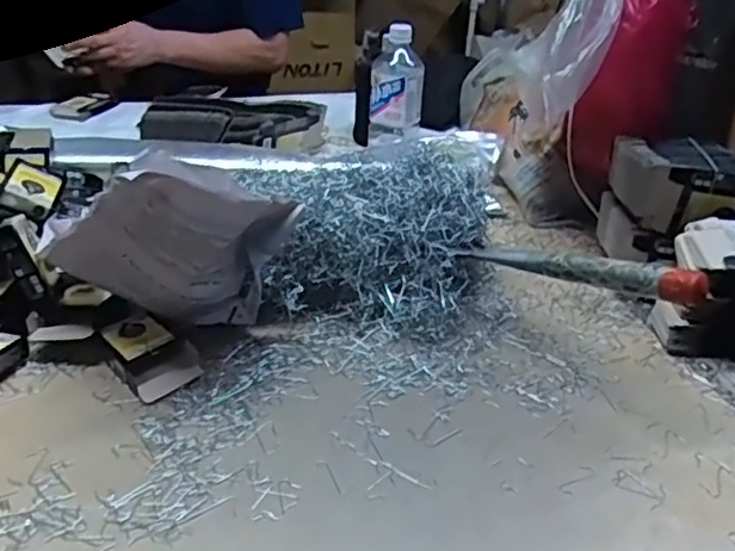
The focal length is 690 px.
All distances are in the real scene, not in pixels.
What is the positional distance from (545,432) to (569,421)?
2.4 cm

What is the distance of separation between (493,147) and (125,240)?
563 millimetres

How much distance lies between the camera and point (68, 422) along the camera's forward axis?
0.532 metres

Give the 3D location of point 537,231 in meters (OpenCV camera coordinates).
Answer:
(0.212, -0.054, 0.860)

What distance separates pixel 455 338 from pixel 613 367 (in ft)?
0.473

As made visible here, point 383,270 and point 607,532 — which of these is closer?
point 607,532

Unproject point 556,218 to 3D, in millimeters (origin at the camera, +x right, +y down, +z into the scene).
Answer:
(240, -72, 876)

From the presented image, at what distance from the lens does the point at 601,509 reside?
487 millimetres

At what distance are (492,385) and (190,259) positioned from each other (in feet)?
0.906

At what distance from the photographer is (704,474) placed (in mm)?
513

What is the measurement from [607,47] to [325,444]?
50.1 centimetres

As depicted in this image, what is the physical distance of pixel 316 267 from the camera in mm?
655

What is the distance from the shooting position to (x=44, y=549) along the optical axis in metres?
0.438

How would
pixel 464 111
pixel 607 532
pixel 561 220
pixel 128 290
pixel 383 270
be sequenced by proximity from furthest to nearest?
pixel 464 111 > pixel 561 220 > pixel 383 270 > pixel 128 290 > pixel 607 532

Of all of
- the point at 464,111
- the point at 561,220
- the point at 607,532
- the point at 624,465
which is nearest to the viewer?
the point at 607,532

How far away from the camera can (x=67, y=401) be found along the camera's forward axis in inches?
21.76

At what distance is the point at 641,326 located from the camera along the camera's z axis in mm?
669

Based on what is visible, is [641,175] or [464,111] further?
[464,111]

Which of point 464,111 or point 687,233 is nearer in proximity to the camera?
point 687,233

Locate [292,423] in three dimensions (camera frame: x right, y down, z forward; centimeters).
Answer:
(-5.9, 11.7, 54.5)

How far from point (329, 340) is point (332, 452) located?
0.142 metres

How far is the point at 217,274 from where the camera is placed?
0.596 meters

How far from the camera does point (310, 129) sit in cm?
103.4
